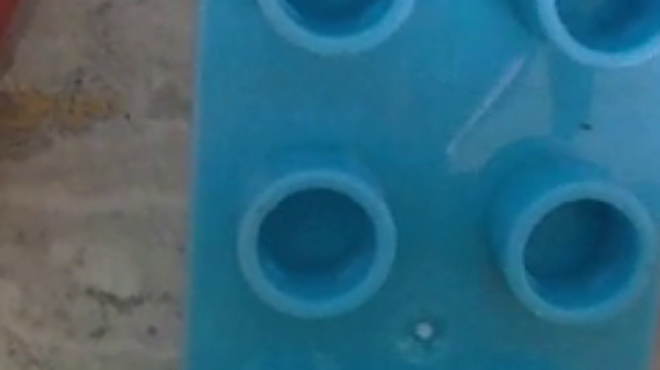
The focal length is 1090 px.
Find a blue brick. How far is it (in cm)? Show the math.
Location: (454, 28)
Edges: (191, 285), (654, 314)
Apparent span = √((654 − 191)² + (314 − 285)²) = 464 px
Physical span ≈ 3.0 cm
Distance from the camera = focal length × physical span / apparent span = 1090 × 3.0 / 464 = 7.0 cm
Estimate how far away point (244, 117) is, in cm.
6.6
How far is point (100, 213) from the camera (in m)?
0.087
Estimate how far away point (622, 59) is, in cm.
6.4
